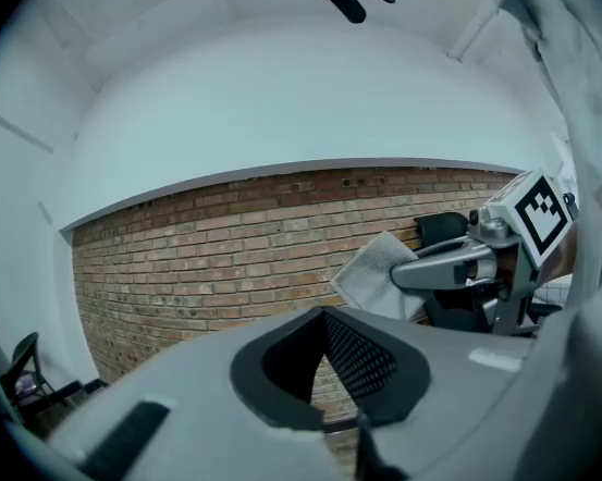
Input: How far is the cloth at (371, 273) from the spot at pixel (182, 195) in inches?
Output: About 37 inches
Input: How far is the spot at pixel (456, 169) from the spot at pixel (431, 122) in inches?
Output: About 15 inches
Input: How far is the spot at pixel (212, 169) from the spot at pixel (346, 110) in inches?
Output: About 25 inches
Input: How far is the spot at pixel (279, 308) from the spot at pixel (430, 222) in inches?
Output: About 31 inches
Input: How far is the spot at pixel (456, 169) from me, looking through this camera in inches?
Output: About 28 inches
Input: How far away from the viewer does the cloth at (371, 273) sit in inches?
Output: About 7 inches
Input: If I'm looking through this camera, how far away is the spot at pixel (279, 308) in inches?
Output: About 28 inches
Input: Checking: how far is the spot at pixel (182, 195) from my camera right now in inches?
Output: About 30 inches
